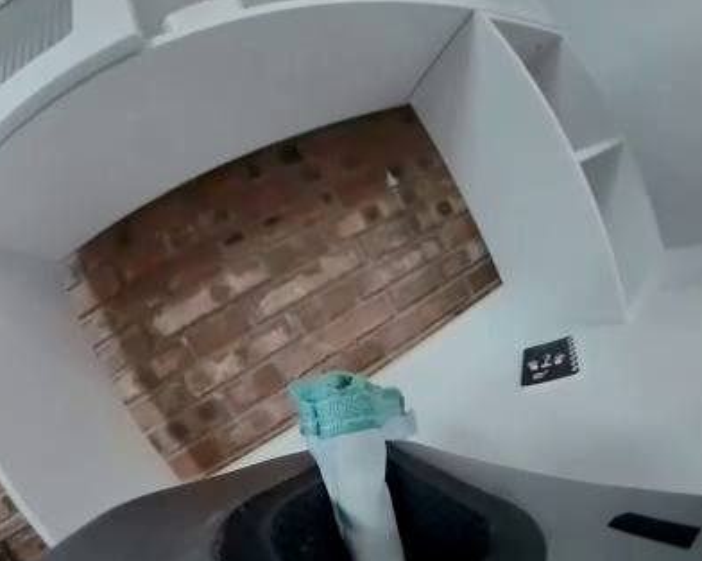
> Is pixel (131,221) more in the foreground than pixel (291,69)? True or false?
false
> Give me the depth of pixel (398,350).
about 523mm
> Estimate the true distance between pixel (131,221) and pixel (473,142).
about 605mm
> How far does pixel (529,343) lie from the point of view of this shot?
about 393mm
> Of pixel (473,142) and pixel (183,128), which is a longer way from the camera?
pixel (473,142)
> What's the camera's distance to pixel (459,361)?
about 440mm
